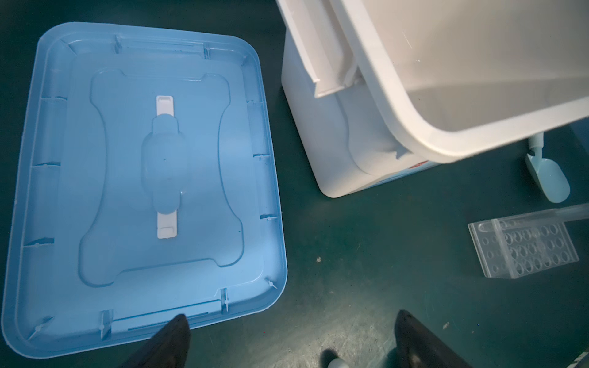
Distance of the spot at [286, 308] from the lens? 229 mm
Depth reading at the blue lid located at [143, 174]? 220 mm
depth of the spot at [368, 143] 149 mm
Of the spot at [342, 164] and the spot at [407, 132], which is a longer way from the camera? the spot at [342, 164]
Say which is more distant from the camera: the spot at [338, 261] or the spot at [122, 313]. the spot at [338, 261]
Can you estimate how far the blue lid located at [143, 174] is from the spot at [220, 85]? 141 mm
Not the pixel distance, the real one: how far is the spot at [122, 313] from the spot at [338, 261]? 225 mm
